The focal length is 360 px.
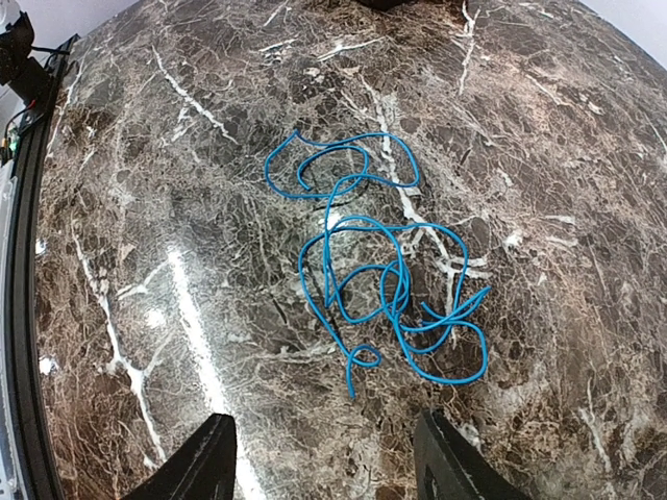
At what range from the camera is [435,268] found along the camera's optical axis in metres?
0.207

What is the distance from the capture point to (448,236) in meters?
0.213

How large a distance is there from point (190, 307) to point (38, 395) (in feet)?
0.582

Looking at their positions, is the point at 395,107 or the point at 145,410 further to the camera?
the point at 395,107

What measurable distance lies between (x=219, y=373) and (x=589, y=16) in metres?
0.531

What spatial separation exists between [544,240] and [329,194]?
0.146m

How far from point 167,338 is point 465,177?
22.9 cm

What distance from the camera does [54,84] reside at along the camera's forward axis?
1.404 feet

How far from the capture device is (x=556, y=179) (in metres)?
0.213

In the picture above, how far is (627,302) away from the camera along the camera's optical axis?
0.559 feet

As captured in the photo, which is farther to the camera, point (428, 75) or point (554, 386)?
point (428, 75)

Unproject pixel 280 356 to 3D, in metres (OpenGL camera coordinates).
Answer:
(-0.025, -0.062, -0.203)

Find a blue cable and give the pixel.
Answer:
(375,282)

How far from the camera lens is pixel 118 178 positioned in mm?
294

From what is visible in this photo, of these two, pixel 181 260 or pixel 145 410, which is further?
pixel 181 260

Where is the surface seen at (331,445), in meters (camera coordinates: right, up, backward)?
(0.005, -0.107, -0.177)

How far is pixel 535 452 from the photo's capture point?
0.152 meters

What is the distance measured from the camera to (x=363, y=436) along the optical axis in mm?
177
